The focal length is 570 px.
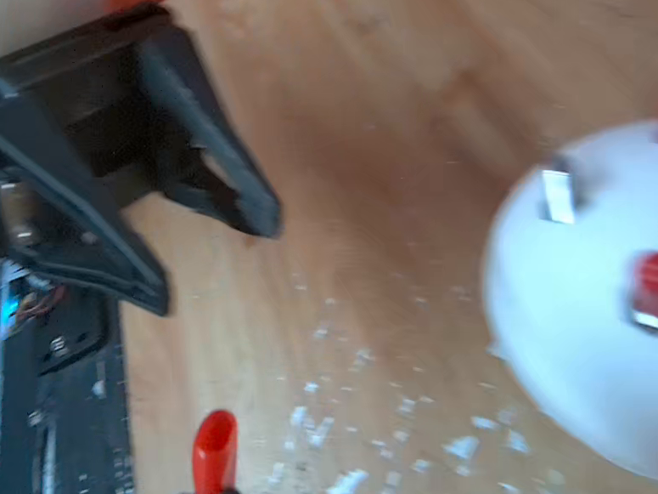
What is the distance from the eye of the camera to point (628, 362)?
7.77 inches

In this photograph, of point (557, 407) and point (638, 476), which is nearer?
point (557, 407)

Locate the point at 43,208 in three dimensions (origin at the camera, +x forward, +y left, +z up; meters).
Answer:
(0.185, 0.101, 0.013)

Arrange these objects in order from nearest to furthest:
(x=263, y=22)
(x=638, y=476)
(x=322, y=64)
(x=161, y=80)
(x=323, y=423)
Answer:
(x=161, y=80)
(x=638, y=476)
(x=323, y=423)
(x=322, y=64)
(x=263, y=22)

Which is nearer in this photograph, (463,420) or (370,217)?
(463,420)

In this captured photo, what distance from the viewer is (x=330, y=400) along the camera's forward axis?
0.334 m

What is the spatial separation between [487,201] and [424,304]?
68 mm

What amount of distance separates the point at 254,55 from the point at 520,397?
13.32 inches

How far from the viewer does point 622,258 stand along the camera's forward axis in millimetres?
198

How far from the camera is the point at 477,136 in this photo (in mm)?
379

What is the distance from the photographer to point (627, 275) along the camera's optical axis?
19.5cm

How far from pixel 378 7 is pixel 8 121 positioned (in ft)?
1.205

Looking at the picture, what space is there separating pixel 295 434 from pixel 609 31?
29.3cm

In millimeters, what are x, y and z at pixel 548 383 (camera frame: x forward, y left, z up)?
(223, -72, -43)

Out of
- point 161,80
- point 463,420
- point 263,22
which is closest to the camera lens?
point 161,80

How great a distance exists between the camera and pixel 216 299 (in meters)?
0.393

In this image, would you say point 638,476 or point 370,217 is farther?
point 370,217

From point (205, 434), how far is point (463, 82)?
0.347m

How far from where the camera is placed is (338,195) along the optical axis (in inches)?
15.62

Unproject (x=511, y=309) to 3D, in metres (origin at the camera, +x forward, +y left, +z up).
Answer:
(0.231, -0.063, -0.020)

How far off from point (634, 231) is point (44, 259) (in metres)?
0.193

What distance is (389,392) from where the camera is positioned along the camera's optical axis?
326 millimetres

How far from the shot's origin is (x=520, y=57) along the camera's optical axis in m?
0.395
